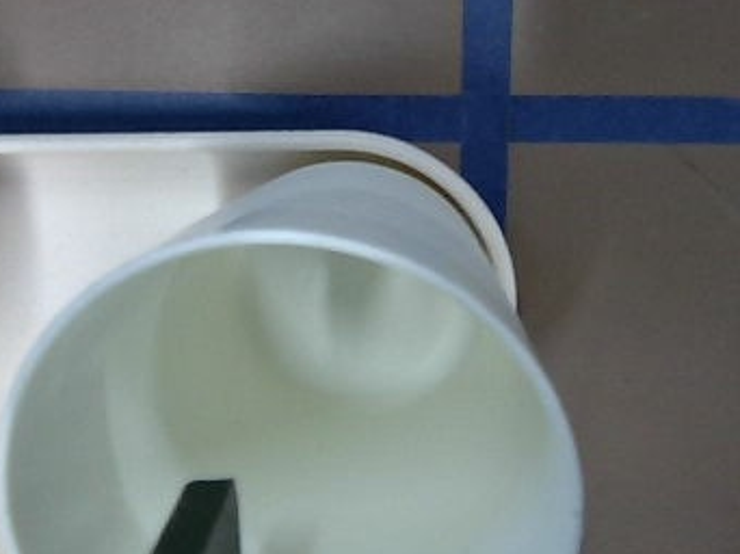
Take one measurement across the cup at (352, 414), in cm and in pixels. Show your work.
True size ≈ 7.4 cm
Edge pixels: (7, 414), (563, 414)
Size in the image = 563 - 7 = 556 px
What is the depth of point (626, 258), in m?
0.211
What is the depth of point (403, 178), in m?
0.201
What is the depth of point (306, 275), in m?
0.212
